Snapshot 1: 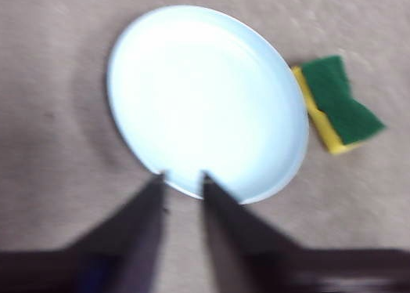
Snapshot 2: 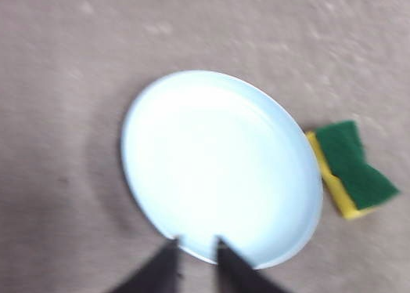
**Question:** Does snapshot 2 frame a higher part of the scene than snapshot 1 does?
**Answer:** yes

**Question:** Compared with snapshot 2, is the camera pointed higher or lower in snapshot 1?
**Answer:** lower

